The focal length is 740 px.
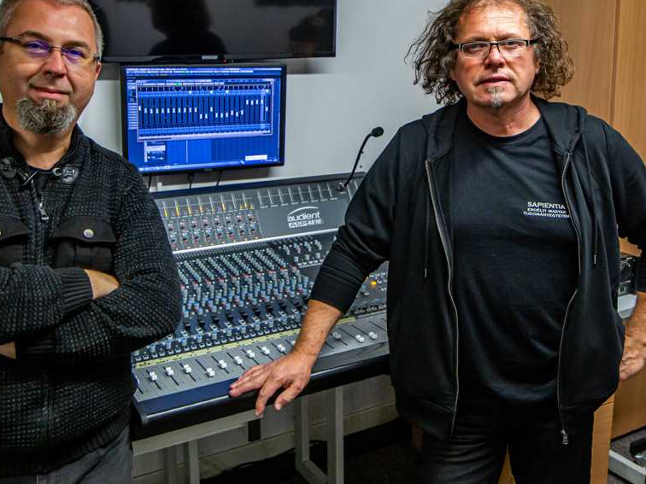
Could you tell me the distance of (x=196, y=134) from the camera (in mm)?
2398

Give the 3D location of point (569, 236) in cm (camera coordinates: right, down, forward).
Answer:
(56, -1, 171)

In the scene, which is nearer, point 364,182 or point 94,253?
point 94,253

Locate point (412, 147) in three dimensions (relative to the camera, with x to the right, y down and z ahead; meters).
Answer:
(0.22, -0.23, 1.82)

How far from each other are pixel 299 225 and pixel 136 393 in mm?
961

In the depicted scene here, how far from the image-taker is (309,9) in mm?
2552

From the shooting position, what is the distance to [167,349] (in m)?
1.80

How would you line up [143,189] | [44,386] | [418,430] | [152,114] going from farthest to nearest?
[418,430] → [152,114] → [143,189] → [44,386]

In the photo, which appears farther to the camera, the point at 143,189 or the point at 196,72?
the point at 196,72

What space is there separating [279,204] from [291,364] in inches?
32.6

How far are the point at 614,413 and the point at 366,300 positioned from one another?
1.69 metres

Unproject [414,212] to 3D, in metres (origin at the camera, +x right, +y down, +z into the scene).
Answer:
(0.22, -0.07, 1.77)

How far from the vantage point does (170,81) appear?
7.57 feet

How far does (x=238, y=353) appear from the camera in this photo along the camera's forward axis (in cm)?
183

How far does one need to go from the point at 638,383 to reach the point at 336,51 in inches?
77.8

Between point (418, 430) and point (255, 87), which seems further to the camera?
point (418, 430)

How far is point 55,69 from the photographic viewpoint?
1.44 m

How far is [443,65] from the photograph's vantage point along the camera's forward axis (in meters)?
1.90

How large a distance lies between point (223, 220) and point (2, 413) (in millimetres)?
1110

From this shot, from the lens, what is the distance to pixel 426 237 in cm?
173

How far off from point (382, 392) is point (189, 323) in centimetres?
156

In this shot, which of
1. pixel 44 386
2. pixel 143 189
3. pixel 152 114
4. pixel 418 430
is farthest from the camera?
pixel 418 430

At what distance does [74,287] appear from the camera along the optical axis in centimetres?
137
